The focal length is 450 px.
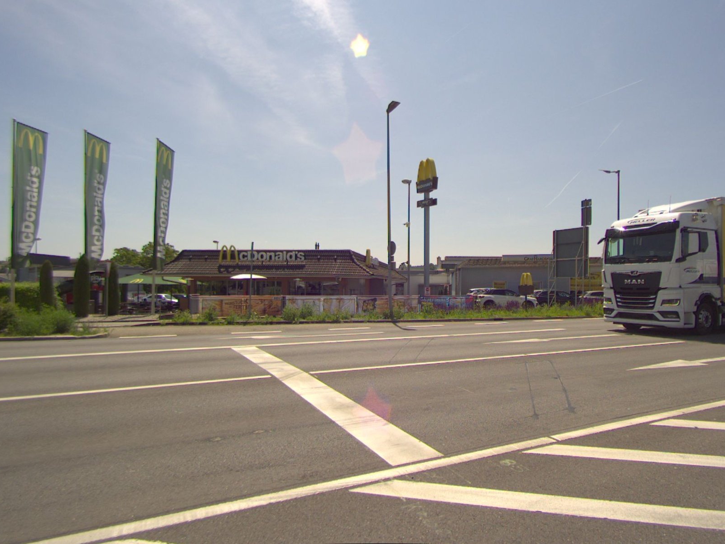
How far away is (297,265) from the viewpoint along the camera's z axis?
31.2 meters

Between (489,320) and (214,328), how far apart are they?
36.1ft

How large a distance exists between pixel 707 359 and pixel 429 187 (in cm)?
3644

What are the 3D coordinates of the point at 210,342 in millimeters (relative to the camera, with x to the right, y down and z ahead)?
(-4014, 1787, 11998)

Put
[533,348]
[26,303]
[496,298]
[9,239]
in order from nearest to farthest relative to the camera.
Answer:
[533,348], [9,239], [26,303], [496,298]

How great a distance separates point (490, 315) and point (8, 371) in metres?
16.3

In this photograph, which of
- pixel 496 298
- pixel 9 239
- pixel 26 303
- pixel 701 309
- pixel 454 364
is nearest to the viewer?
pixel 454 364

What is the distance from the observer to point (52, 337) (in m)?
12.4

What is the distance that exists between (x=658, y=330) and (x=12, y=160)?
28.5 metres

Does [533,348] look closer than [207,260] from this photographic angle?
Yes

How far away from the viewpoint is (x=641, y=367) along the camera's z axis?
7.61 meters

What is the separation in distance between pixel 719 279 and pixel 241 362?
14.1 meters

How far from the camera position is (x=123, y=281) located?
3683cm

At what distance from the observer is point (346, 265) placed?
3072 centimetres

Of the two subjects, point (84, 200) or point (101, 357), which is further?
point (84, 200)

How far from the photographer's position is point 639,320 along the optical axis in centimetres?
1309

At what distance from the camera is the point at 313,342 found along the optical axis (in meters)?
11.3

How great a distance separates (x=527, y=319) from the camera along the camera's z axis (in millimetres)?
18980

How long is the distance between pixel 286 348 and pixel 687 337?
10.8 metres

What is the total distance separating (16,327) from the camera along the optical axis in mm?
12066

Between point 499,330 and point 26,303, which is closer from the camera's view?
point 499,330

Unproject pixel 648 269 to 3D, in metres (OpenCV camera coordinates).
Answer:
(8.53, -0.08, 12.91)

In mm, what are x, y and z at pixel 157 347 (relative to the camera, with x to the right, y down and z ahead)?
(-4894, 1744, 10900)
